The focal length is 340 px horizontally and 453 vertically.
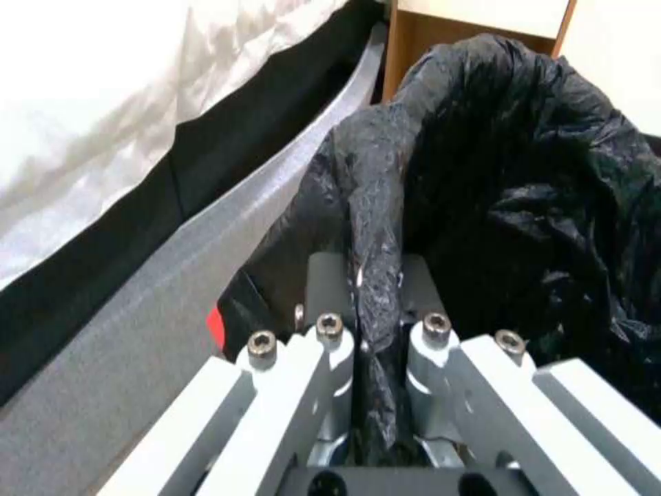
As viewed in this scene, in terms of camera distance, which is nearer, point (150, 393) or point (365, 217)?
point (365, 217)

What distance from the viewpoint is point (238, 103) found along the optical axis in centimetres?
45.0

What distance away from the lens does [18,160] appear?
0.654 ft

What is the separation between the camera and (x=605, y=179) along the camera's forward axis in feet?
0.586

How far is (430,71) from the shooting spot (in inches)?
5.80

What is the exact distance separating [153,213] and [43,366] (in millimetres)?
150

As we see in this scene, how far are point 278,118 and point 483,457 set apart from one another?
50.9 centimetres

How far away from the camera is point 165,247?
410 mm

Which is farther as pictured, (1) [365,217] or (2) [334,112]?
(2) [334,112]

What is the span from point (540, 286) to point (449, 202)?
78 millimetres

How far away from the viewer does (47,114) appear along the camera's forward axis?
0.674 ft

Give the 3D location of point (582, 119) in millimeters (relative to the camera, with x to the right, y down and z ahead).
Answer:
(132, -50, 174)

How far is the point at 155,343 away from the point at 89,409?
0.082 meters

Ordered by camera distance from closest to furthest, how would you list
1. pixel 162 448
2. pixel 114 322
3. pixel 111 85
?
pixel 162 448 → pixel 111 85 → pixel 114 322

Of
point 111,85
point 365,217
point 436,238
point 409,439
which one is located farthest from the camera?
point 111,85

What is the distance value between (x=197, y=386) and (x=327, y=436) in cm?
3.8

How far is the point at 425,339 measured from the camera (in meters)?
0.091

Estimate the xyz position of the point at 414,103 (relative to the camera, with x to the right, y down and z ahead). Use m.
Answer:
(0.035, -0.045, 0.140)

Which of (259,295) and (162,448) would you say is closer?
(162,448)

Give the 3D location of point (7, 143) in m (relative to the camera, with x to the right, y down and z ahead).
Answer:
(-0.188, -0.045, 0.192)

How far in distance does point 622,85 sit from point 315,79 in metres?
0.974

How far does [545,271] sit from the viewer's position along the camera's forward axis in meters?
0.209

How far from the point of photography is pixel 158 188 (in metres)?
0.384
